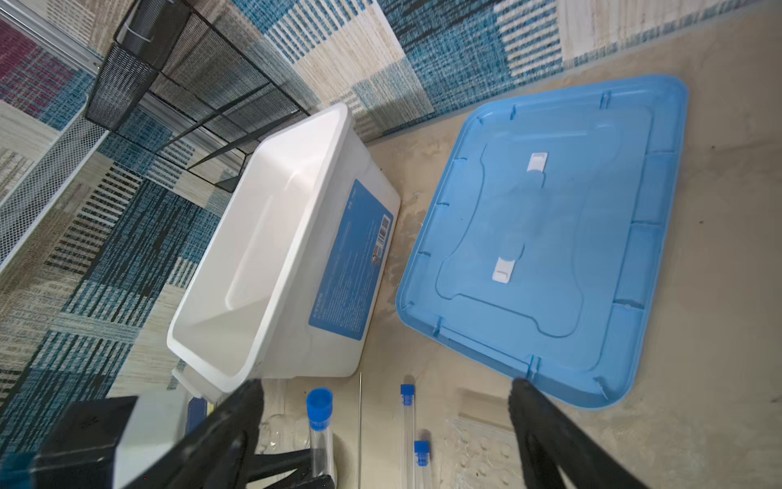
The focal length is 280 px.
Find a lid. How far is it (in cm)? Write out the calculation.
Pixel: (530, 279)
Edge pixels: (507, 375), (570, 88)
Size in the image = sqrt((570 - 507)^2 + (375 - 88)^2) = 294 px
Real size: about 33.7 cm
Depth = focal length * real size / size in the image = 280 * 33.7 / 294 = 32.1 cm
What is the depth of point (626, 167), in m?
0.286
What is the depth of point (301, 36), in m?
0.472
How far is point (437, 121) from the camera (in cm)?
52.4
